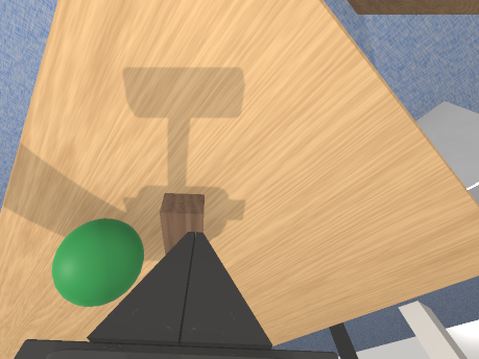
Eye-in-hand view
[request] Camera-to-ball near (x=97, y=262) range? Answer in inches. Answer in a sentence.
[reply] That's 6.1 inches.
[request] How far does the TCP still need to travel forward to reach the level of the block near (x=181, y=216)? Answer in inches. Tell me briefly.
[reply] The block near (x=181, y=216): 1.7 inches.
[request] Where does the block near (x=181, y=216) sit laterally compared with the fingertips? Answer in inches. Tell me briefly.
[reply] Roughly 0.7 inches to the left for the block near (x=181, y=216).
